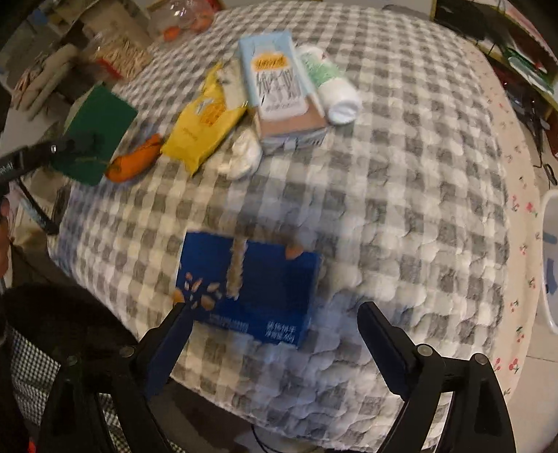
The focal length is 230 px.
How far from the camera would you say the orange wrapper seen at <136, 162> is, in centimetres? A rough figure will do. approx. 20 cm
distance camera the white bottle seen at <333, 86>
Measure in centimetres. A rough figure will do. approx. 15 cm
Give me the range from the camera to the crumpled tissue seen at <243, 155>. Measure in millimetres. approx. 176 mm
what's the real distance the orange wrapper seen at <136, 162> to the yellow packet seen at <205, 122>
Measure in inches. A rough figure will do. approx. 3 in
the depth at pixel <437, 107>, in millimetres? approx. 161 mm
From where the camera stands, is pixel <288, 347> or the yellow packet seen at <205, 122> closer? pixel <288, 347>
